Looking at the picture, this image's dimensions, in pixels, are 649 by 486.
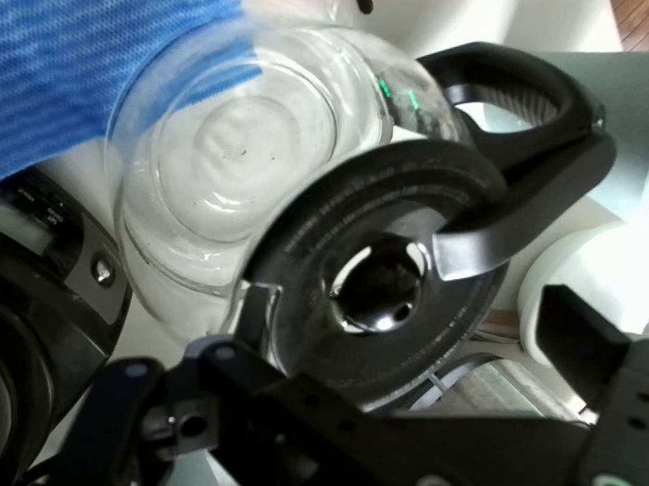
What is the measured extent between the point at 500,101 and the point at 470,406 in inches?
8.28

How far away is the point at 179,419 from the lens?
0.366 ft

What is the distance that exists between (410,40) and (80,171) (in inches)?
7.30

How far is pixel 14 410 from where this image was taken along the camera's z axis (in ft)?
0.730

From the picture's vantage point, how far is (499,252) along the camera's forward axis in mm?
154

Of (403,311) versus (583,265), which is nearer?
(403,311)

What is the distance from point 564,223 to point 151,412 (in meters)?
0.383

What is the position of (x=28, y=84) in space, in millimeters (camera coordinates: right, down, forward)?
(-122, -65, 201)

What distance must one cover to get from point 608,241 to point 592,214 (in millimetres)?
25

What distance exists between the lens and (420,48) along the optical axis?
0.917 ft

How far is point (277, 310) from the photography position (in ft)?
0.465

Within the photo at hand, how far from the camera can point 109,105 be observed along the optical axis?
0.726ft

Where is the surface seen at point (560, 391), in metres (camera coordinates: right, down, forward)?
(0.250, 0.157, 0.531)

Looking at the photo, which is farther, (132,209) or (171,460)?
(132,209)

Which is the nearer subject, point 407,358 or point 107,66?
point 407,358

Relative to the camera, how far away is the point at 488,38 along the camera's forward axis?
0.295 meters

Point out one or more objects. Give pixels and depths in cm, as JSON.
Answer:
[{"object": "round black lid", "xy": [380, 291], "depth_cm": 15.5}]

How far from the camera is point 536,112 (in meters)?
0.210
